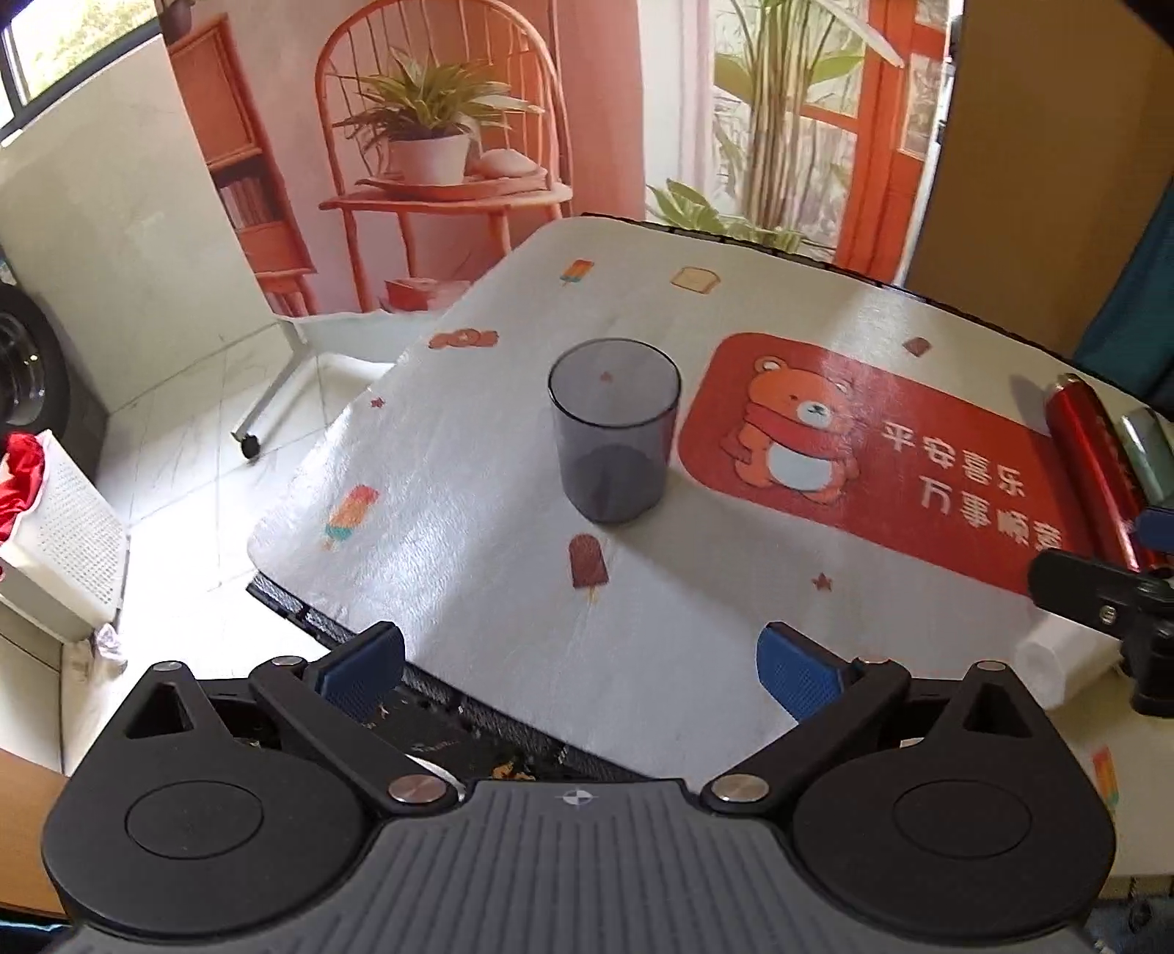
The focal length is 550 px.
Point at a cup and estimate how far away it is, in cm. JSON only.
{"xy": [613, 389], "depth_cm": 29.2}
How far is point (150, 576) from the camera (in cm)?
92.0
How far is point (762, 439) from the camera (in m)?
0.374
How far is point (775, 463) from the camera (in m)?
0.360
